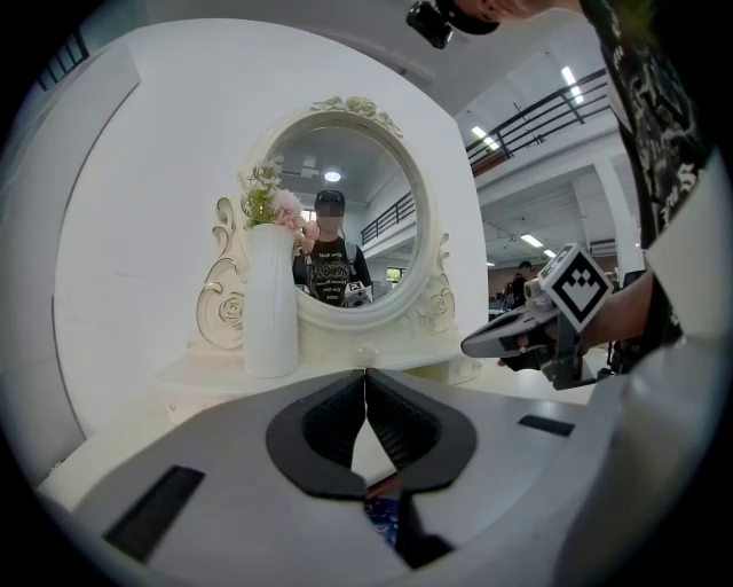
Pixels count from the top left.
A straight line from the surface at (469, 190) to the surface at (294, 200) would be 0.769 metres long.
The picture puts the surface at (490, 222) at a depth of 3.050 metres.
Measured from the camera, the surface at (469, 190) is 0.650 metres away.
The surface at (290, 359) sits 0.251 metres from the camera.
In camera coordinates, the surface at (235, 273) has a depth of 0.288 metres.
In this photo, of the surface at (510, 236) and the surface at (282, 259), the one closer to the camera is the surface at (282, 259).
